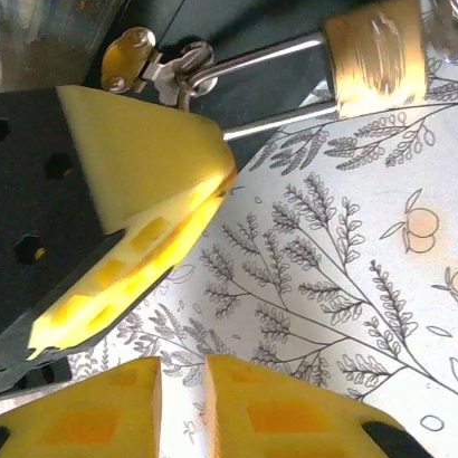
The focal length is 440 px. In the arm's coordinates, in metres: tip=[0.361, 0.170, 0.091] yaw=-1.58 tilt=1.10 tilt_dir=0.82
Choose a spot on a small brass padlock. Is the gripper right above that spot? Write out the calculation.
Small brass padlock: pixel (375, 49)
Spot straight below the gripper: (384, 349)
Offset right in the picture ~ 0.027 m (measured parallel to the ground, though from here the point appears left of the landing spot)
Offset up in the picture ~ 0.079 m
Picture right, in the arm's axes = (cos(yaw), sin(yaw)) = (cos(-1.58), sin(-1.58)) = (-0.009, -1.000)
Picture up, in the arm's axes = (-sin(yaw), cos(yaw)) = (1.000, -0.009)
Move = offset right * picture right + offset up * picture up = 0.027 * (-0.009, -1.000) + 0.079 * (1.000, -0.009) = (0.079, -0.028) m
New position = tip + move = (0.361, 0.170) + (0.079, -0.028) = (0.440, 0.142) m
Length of the move = sqrt(0.079**2 + (-0.028)**2) = 0.084 m
Lined up (within 0.02 m)? 0.084 >= 0.02, so no
